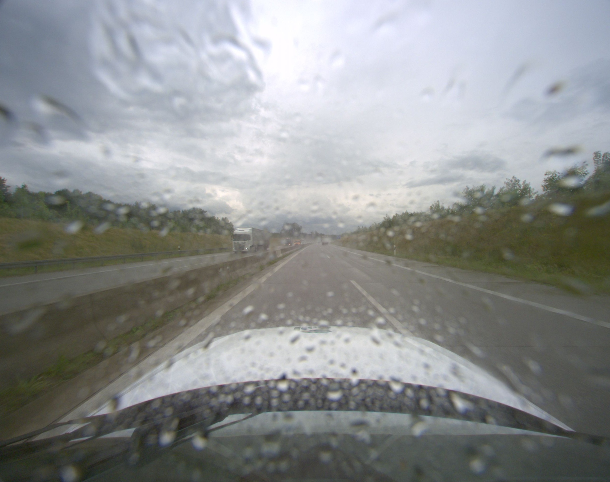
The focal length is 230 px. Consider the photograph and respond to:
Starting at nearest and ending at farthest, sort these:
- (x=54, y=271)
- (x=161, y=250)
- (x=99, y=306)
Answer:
(x=99, y=306) → (x=54, y=271) → (x=161, y=250)

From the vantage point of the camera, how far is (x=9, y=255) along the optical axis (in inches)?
602

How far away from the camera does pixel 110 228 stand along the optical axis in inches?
1084

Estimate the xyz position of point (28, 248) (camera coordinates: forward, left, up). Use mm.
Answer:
(16828, 20690, -647)

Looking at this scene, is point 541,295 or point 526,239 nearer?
point 541,295

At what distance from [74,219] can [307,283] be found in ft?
107

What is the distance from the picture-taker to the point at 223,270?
8.05 meters

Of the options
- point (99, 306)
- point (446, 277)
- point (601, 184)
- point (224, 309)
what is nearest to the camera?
point (99, 306)

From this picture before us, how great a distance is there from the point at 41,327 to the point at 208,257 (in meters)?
5.23

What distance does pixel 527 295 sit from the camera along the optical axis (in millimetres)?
5983

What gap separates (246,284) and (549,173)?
2641cm

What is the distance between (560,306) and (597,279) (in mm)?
6089

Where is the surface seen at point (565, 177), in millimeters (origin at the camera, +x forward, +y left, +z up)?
(18351, -20627, 4962)

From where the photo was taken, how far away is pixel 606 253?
390 inches

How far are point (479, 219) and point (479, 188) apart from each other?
6.08 meters

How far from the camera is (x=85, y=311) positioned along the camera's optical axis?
10.8 feet

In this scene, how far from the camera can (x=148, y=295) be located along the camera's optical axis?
4.53 metres

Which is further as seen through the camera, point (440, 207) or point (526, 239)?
point (440, 207)

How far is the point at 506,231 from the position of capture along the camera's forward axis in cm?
1724

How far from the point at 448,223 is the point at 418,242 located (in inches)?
160

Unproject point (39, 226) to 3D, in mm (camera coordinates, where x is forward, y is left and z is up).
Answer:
(19949, 23540, 1106)

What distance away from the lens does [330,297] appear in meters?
5.91

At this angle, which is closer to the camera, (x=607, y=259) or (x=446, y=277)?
(x=446, y=277)
